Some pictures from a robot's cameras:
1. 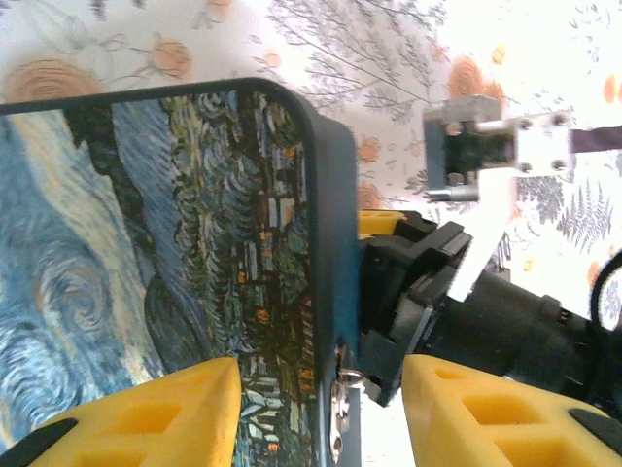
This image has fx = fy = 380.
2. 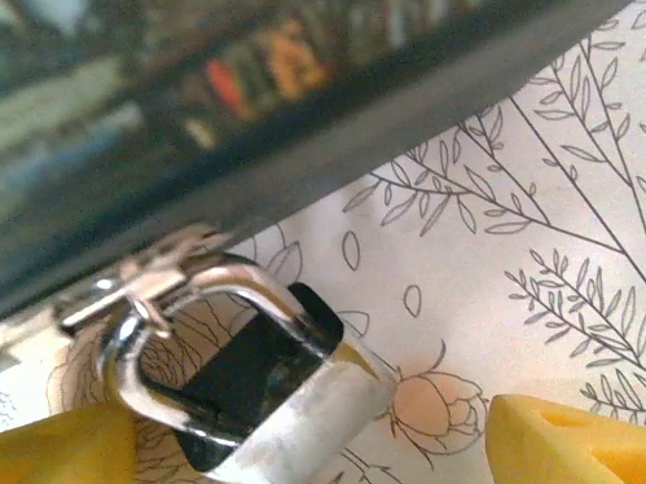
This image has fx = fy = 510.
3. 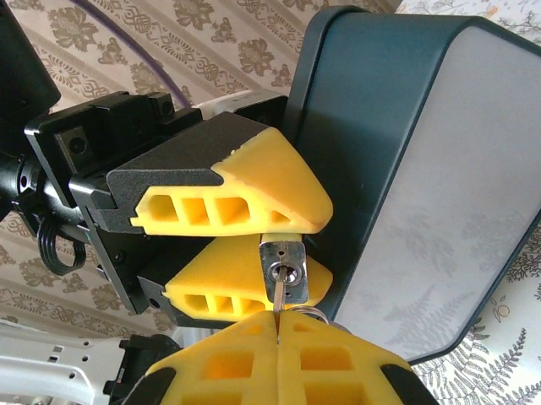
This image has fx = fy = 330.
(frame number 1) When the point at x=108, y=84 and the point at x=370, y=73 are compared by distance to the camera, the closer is the point at x=108, y=84.
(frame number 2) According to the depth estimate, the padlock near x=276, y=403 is 8 centimeters from the camera.
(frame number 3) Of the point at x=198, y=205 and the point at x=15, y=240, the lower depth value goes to the point at x=198, y=205.
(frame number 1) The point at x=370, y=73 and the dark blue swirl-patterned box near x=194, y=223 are 20 centimeters apart.
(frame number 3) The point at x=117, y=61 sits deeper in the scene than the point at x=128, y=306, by 41 centimeters.
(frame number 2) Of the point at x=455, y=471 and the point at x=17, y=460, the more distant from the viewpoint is the point at x=455, y=471.
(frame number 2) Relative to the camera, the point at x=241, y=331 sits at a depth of 9 centimeters.
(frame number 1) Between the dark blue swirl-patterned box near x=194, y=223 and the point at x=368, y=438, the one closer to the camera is the dark blue swirl-patterned box near x=194, y=223.
